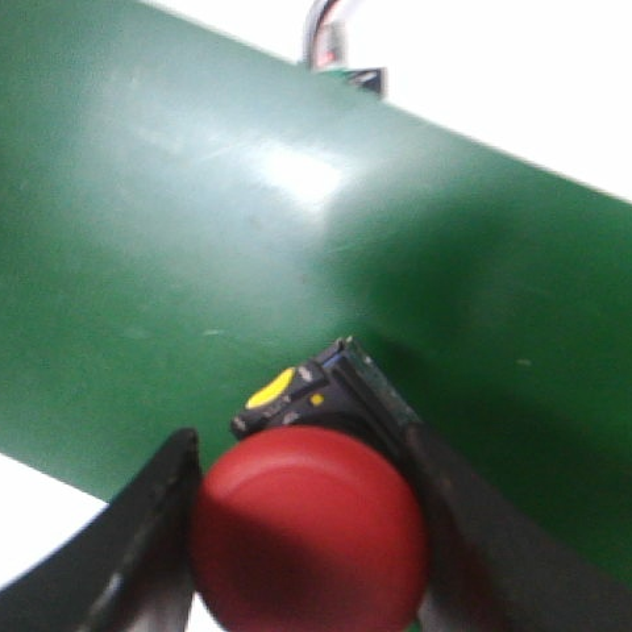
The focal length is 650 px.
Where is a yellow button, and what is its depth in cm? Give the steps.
Pixel: (274, 389)
Edges: (248, 409), (294, 373)
Apparent span = √((294 - 248)² + (409 - 373)²) = 58 px
Physical span ≈ 1.1 cm
Depth = focal length · physical span / apparent span = 650 · 1.1 / 58 = 12.3 cm
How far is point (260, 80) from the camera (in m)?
0.191
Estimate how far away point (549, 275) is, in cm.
18.7
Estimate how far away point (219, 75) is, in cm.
19.2
